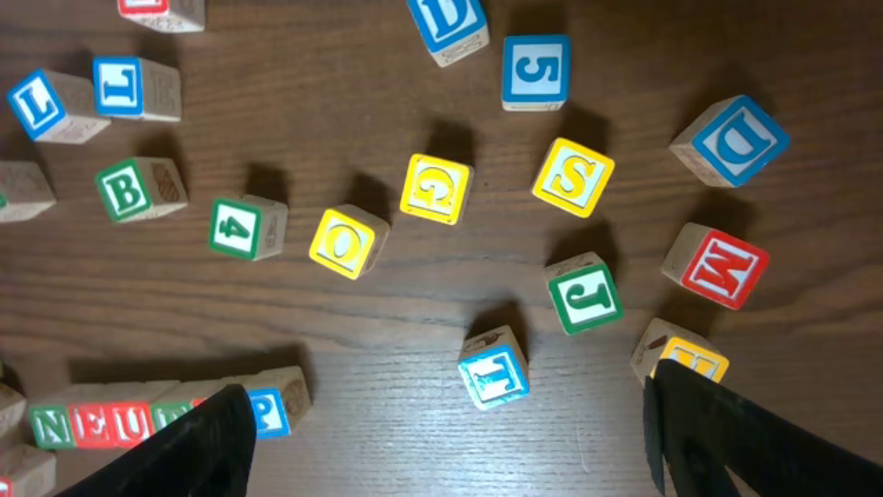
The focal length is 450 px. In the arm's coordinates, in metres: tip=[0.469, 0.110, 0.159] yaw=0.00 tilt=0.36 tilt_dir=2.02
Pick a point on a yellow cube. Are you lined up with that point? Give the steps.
Yellow cube: at (577, 170)
Spot straight below the gripper: (485, 277)
Error right in the picture ≈ 0.045 m
Error up in the picture ≈ 0.059 m
Picture right, in the arm's axes = (cos(yaw), sin(yaw)) = (cos(0.00), sin(0.00)) = (1.000, 0.000)
Picture up, in the arm's axes = (-sin(yaw), cos(yaw)) = (0.000, 1.000)
Move = error right · picture right + error up · picture up = 0.045 · (1.000, 0.000) + 0.059 · (0.000, 1.000) = (0.045, 0.059) m
New position = tip + move = (0.469, 0.110) + (0.045, 0.059) = (0.514, 0.169) m
Distance to move = √(0.045² + 0.059²) = 0.074 m
Lined up (within 0.02 m)? 0.074 ≥ 0.02, so no
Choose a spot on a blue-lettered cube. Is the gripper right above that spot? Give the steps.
Blue-lettered cube: at (534, 54)
Spot straight below the gripper: (485, 277)
Error right in the picture ≈ 0.023 m
Error up in the picture ≈ 0.112 m
Picture right, in the arm's axes = (cos(yaw), sin(yaw)) = (cos(0.00), sin(0.00)) = (1.000, 0.000)
Picture up, in the arm's axes = (-sin(yaw), cos(yaw)) = (0.000, 1.000)
Move = error right · picture right + error up · picture up = 0.023 · (1.000, 0.000) + 0.112 · (0.000, 1.000) = (0.023, 0.112) m
New position = tip + move = (0.469, 0.110) + (0.023, 0.112) = (0.492, 0.222) m
Distance to move = √(0.023² + 0.112²) = 0.114 m
Lined up (within 0.02 m)? 0.114 ≥ 0.02, so no
